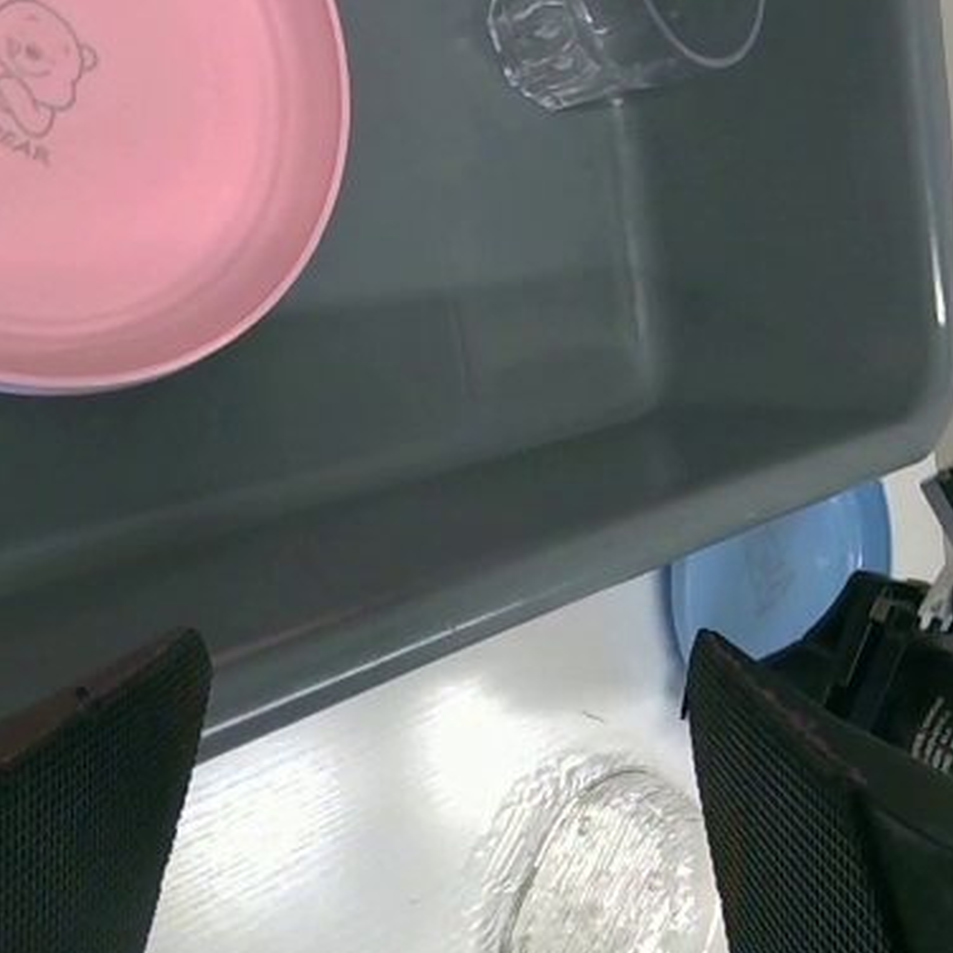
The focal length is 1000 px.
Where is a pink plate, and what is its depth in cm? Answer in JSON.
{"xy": [34, 150], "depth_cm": 29.5}
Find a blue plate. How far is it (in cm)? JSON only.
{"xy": [761, 586], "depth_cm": 56.5}
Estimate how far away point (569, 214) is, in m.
0.459
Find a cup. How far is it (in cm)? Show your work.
Pixel: (614, 6)
Edge pixels: (490, 13), (761, 13)
Size in pixels = 761 - 490 = 271 px
True size ~ 11.3 cm
Depth = focal length * true size / size in pixels = 1000 * 11.3 / 271 = 41.7 cm
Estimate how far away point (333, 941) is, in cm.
39.8
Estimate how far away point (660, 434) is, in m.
0.424
